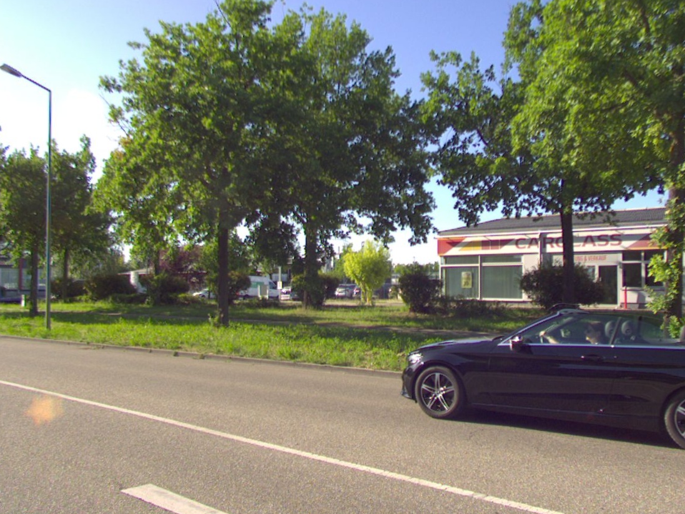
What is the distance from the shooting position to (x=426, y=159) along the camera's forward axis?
30653mm

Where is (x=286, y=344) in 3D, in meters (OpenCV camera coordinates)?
(-1.36, 2.07, 15.12)

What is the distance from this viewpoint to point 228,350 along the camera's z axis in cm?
1477

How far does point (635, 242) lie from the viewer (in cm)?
2948

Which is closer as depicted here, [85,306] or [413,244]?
[413,244]

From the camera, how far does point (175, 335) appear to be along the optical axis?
1764 cm

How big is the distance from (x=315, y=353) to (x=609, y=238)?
71.4 feet

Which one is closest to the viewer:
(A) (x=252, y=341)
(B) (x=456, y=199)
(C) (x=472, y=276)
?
(A) (x=252, y=341)

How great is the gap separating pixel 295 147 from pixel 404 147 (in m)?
9.19

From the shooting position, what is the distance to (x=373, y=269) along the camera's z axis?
3940 centimetres

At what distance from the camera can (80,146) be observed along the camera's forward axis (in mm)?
27637

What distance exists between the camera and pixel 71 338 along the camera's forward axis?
1984 cm

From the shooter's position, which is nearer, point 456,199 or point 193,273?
point 456,199

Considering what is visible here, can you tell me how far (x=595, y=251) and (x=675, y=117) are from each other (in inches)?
826

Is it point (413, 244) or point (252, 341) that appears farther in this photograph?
point (413, 244)

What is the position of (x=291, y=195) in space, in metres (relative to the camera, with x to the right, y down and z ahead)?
(-1.36, -1.61, 16.94)

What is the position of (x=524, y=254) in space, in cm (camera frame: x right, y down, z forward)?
(965, -13, 3297)

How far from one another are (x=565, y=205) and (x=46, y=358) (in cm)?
1488

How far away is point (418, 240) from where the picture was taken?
28.4m

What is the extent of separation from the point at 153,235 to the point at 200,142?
4389mm

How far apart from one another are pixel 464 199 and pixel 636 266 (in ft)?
60.8

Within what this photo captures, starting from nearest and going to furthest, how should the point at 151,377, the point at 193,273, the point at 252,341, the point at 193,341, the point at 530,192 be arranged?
the point at 151,377 → the point at 252,341 → the point at 193,341 → the point at 530,192 → the point at 193,273

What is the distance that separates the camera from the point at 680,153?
10.7 m
